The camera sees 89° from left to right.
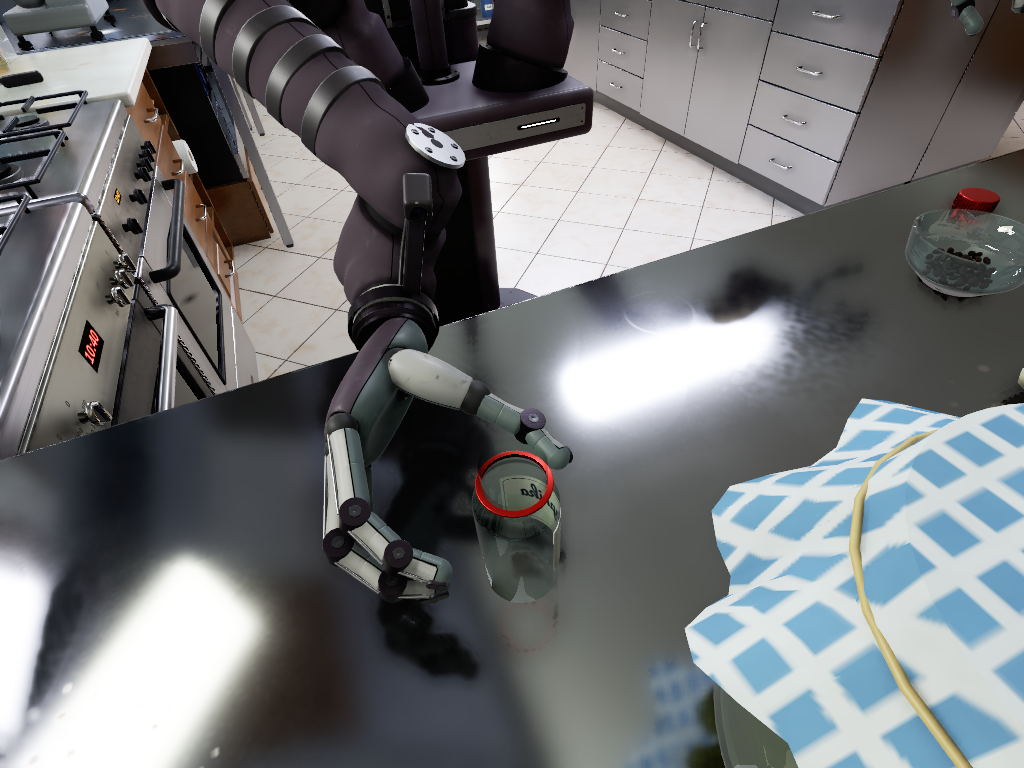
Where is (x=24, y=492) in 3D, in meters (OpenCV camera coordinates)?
(-0.379, 0.084, 0.405)

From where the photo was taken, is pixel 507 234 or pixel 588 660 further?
pixel 507 234

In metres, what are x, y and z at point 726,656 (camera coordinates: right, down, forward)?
(0.067, 0.085, 0.162)

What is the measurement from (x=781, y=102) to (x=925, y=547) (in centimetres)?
259.2

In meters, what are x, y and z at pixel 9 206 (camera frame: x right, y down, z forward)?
(-0.807, -0.285, 0.837)

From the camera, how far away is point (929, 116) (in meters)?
2.08

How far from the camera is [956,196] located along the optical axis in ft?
2.08

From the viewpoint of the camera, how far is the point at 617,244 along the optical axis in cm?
224.2

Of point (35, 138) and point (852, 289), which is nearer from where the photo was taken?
point (852, 289)

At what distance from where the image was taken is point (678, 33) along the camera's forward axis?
2.59 meters

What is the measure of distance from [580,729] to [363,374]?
0.750 ft

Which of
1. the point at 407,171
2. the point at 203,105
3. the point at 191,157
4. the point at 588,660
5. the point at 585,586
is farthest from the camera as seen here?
the point at 203,105

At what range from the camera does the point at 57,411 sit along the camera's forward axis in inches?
23.04

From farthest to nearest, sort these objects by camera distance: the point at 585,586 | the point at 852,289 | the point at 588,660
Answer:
the point at 852,289
the point at 585,586
the point at 588,660

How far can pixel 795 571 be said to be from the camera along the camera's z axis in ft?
0.56

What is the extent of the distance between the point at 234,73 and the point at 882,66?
2.25 meters

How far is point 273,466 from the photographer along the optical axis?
1.342 ft

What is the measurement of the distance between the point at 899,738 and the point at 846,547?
1.96 inches

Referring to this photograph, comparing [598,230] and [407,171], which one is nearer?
[407,171]

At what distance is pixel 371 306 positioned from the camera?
0.36m

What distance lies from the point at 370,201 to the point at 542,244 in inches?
77.58

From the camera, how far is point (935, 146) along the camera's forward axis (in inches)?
87.20

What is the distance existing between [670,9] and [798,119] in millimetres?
975
